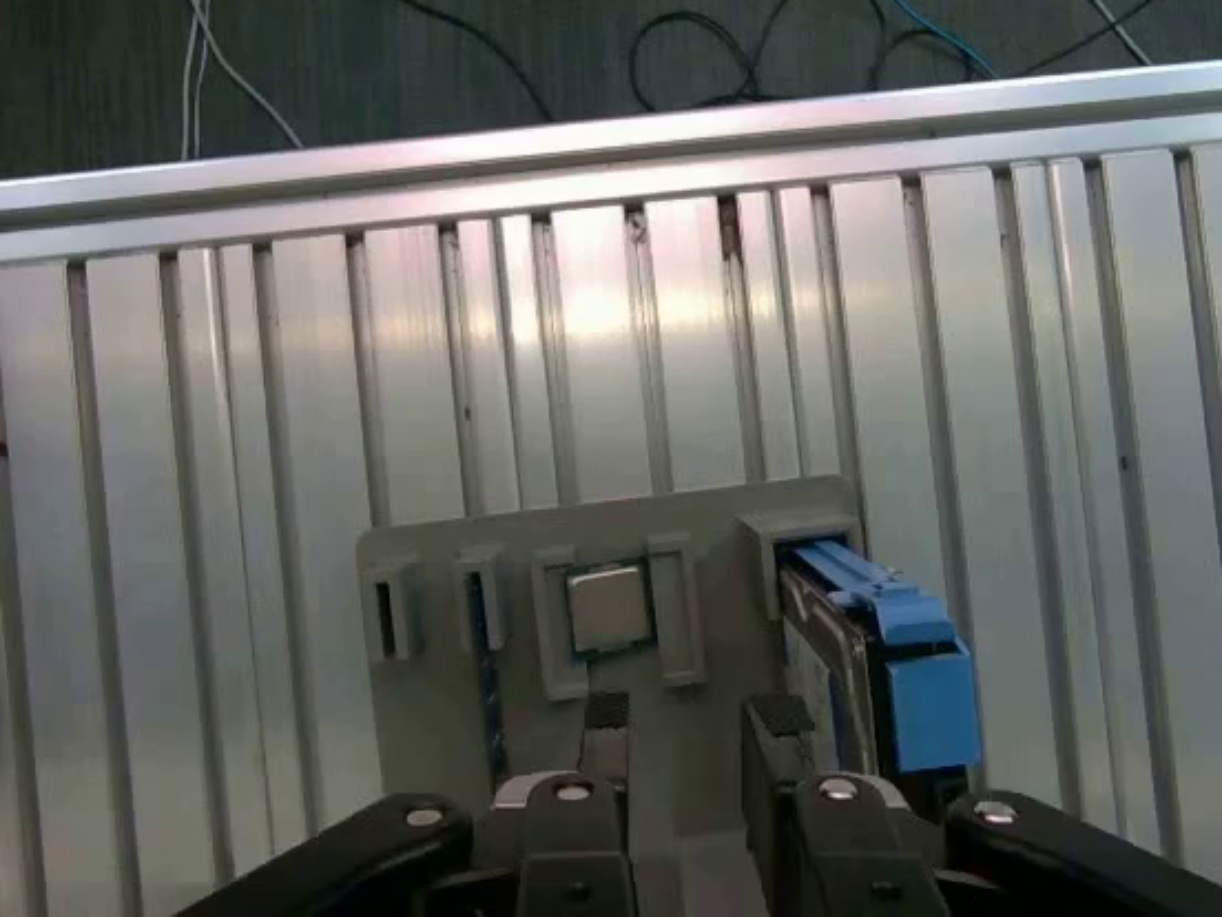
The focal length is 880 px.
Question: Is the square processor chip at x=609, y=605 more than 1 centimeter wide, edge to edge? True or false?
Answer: true

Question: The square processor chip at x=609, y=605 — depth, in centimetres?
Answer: Maybe 35.2 centimeters.

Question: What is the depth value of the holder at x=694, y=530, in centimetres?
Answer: Looks like 36.1 centimeters.

